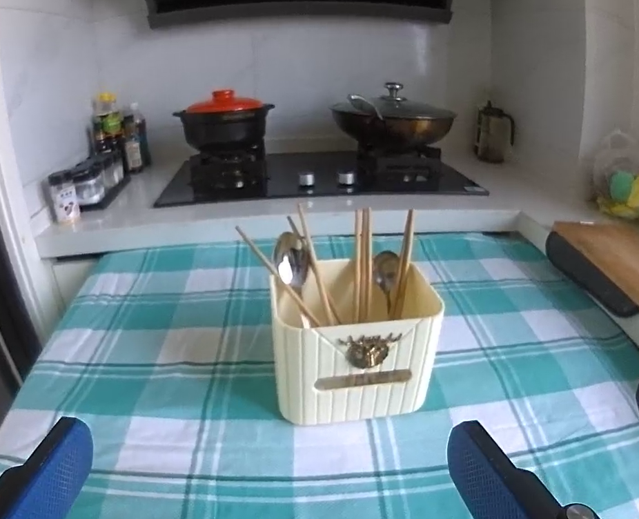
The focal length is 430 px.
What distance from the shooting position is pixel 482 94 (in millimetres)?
1302

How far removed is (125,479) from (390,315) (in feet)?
1.075

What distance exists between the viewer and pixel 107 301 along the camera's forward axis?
62.6 cm

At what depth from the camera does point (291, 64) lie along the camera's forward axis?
1.214 meters

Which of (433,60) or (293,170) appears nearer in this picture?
(293,170)

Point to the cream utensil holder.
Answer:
[358, 353]

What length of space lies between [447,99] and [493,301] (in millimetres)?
908

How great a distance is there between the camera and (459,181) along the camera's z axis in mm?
1008

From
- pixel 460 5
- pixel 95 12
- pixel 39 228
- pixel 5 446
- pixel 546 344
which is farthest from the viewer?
pixel 460 5

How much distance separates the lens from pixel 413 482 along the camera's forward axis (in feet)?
1.153

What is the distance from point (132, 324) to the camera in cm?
57.2

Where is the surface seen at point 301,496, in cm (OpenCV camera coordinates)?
(-1.2, 21.0, 33.9)

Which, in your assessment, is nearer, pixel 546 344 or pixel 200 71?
pixel 546 344

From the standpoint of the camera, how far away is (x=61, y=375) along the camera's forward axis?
464 millimetres

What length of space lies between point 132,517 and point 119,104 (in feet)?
4.001

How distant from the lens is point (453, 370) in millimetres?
496

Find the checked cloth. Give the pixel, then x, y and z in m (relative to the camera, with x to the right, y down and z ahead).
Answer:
(203,508), at (-0.099, 0.219, 0.320)

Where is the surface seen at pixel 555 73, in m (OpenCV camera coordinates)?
(0.641, -0.505, 0.938)

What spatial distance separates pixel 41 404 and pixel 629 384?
765mm
